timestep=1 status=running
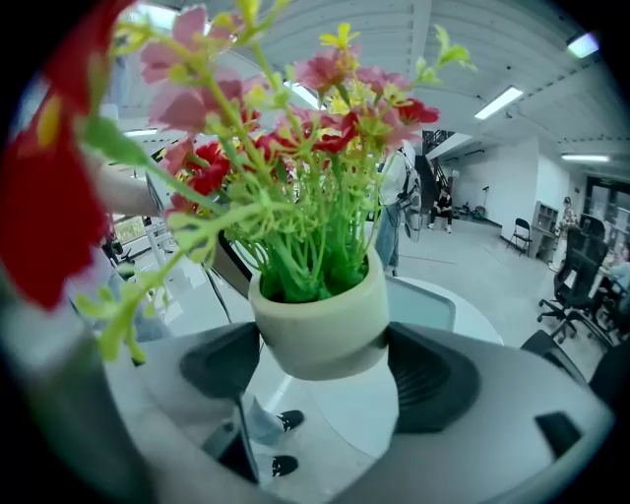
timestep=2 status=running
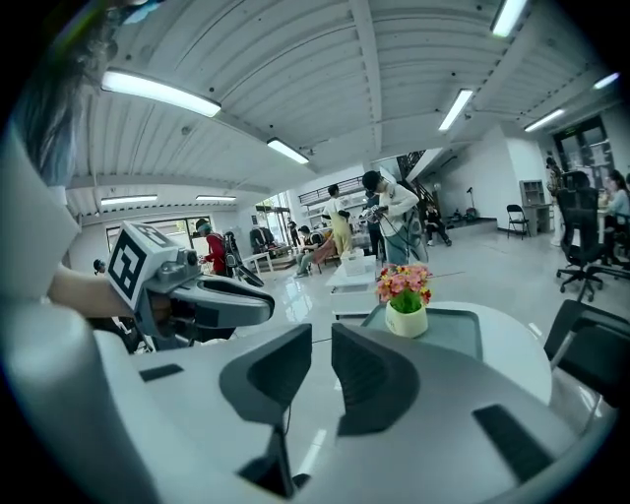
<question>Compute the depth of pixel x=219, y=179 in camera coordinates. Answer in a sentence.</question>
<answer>Looking through the camera, pixel x=219, y=179 is about 316.0 centimetres away.</answer>
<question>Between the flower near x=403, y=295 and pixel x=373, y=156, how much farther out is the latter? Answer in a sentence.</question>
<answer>The front-to-back separation from the flower near x=403, y=295 back to pixel x=373, y=156 is 325.2 centimetres.</answer>
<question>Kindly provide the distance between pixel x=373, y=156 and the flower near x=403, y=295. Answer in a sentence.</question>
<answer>The distance separating pixel x=373, y=156 and the flower near x=403, y=295 is roughly 442.1 centimetres.</answer>
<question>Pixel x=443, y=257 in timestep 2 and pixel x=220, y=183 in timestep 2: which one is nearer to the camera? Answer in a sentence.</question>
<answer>Looking at pixel x=443, y=257 in timestep 2 and pixel x=220, y=183 in timestep 2, what sits nearer the lens is pixel x=443, y=257 in timestep 2.</answer>
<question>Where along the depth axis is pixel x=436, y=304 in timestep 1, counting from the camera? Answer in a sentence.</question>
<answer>From where the picture was taken, pixel x=436, y=304 in timestep 1 is about 36.3 centimetres away.</answer>
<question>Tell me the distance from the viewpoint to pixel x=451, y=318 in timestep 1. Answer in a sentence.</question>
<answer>Relative to the camera, pixel x=451, y=318 in timestep 1 sits at a depth of 29.8 centimetres.</answer>
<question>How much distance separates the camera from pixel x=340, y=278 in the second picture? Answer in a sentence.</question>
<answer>Measured from the camera, pixel x=340, y=278 in the second picture is 159.4 centimetres away.</answer>
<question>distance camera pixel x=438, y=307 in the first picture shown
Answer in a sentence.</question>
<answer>Along the camera's viewing axis, pixel x=438, y=307 in the first picture shown is 35.0 centimetres out.</answer>
